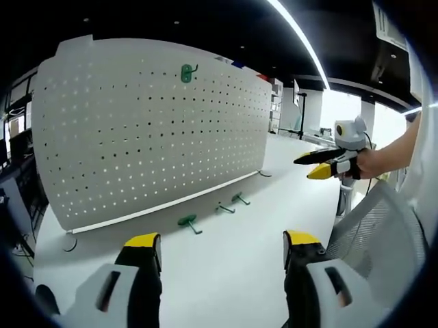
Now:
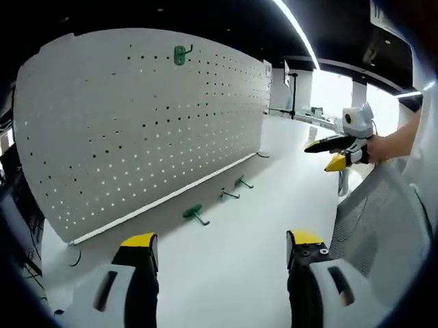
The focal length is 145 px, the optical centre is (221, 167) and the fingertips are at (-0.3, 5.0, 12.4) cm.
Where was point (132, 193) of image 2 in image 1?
[133, 196]
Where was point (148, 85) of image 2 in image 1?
[156, 99]
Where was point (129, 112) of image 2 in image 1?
[137, 122]
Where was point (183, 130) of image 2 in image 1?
[186, 144]
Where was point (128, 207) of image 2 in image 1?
[128, 208]
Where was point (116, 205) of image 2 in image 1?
[118, 205]
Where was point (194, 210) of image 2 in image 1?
[189, 219]
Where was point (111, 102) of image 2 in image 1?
[122, 111]
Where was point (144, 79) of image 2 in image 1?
[153, 93]
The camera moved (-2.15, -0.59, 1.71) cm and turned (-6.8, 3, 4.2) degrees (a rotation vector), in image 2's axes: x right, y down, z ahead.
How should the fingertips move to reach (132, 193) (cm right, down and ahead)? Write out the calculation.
In image 1: (133, 196)
Lens distortion: too large to triangulate
Depth by eye ≈ 25.1 cm
Right of the camera ≈ -17.9 cm
Down from the camera ≈ 5.4 cm
Offset = (right, down, depth) - fingertips = (-17.9, 5.4, 25.1) - (-0.3, 5.0, 12.4) = (-17.6, 0.4, 12.7) cm
Between the fingers? no
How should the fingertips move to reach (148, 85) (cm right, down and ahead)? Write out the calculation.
In image 1: (156, 99)
Lens distortion: too large to triangulate
Depth by eye ≈ 20.3 cm
Right of the camera ≈ -12.7 cm
Down from the camera ≈ -14.4 cm
Offset = (right, down, depth) - fingertips = (-12.7, -14.4, 20.3) - (-0.3, 5.0, 12.4) = (-12.4, -19.4, 7.9) cm
Between the fingers? no
